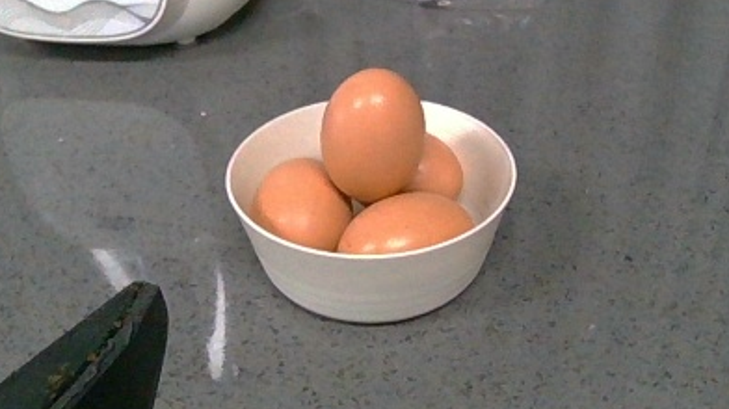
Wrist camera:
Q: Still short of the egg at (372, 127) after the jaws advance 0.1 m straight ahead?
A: yes
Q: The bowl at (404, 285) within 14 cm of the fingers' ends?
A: no
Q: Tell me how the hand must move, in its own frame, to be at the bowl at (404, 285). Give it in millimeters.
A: left 4 mm; down 117 mm; forward 136 mm
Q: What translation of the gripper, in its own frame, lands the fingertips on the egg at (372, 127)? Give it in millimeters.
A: left 16 mm; down 70 mm; forward 174 mm
